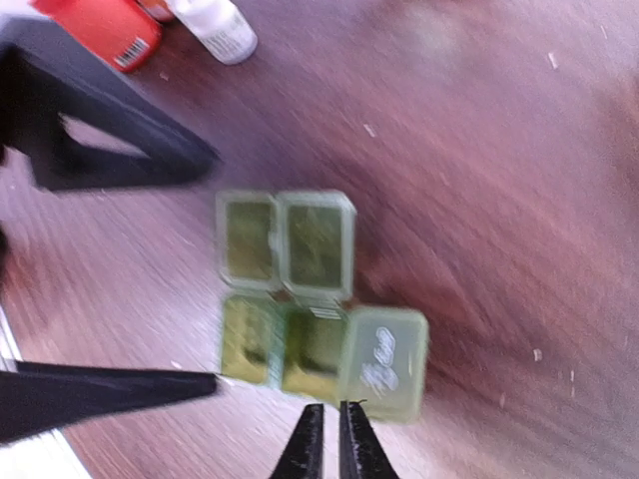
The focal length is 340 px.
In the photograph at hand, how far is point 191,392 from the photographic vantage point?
0.221 ft

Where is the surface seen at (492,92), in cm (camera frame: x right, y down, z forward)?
(8.5, -7.3, 14.6)

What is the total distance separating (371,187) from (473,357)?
90mm

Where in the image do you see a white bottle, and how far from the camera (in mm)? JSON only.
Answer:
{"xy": [221, 30], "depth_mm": 164}

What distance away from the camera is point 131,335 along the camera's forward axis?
179 mm

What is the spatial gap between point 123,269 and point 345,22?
0.675ft

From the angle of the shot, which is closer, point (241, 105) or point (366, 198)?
point (366, 198)

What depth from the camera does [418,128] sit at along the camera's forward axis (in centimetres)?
15.3

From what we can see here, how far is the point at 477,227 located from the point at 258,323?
0.10 metres

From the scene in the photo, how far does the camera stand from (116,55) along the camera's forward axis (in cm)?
20.2

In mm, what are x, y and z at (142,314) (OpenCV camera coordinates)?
(-109, 46, 179)

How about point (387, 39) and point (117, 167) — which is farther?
point (387, 39)

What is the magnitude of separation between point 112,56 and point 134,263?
6.48 inches

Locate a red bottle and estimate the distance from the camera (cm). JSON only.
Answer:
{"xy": [101, 30], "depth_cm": 17.6}

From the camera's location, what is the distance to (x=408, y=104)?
0.16 metres

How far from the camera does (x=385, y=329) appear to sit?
112mm

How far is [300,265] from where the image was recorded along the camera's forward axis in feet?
0.42

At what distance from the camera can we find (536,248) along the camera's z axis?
0.13 m

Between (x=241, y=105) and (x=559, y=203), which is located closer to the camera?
(x=559, y=203)
